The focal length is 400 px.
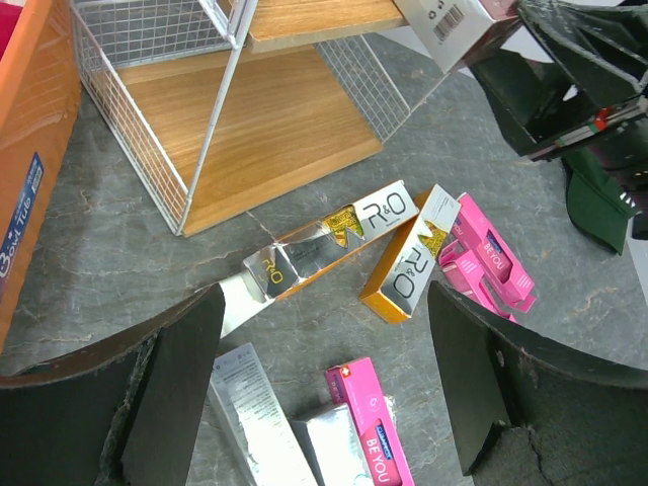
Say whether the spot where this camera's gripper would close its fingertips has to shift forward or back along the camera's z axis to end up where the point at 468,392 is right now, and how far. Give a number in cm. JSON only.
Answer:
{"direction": "back", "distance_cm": 4.2}

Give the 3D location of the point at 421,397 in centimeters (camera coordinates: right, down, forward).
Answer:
(10.2, 17.0, 44.0)

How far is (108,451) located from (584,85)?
267mm

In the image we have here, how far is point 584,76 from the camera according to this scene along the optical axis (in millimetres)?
216

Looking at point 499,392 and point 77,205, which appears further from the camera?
point 77,205

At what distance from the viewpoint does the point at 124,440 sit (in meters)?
0.077

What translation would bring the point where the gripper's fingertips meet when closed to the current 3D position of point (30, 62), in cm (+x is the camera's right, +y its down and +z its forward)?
(-16.1, -11.8, 6.4)

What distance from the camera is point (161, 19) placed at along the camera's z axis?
394 millimetres

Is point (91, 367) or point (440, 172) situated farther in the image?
point (440, 172)

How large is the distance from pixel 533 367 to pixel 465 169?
0.586m

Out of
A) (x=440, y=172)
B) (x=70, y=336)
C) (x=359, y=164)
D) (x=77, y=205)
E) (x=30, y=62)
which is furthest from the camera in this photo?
(x=440, y=172)

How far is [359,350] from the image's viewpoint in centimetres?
42.6

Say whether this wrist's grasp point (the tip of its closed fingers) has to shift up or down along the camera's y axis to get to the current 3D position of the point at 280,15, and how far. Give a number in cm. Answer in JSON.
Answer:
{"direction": "up", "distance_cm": 13.1}

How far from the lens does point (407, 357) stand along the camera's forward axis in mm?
450

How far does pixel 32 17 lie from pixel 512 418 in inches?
11.28

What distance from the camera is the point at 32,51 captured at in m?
0.213

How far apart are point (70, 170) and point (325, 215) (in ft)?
0.847

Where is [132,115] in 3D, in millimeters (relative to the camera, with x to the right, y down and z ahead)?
(-183, -119, 364)

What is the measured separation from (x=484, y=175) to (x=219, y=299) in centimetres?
58.4

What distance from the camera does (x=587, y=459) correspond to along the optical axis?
61mm

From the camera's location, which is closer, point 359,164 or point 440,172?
point 359,164

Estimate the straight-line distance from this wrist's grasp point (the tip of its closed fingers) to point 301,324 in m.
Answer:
0.267

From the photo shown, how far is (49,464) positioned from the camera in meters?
0.060

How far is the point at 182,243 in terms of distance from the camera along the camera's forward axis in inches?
15.02

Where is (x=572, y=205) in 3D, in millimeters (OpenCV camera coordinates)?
(438, -72, 709)

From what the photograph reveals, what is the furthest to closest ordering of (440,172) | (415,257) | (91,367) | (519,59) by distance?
(440,172) → (415,257) → (519,59) → (91,367)

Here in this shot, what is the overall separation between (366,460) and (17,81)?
0.366 meters
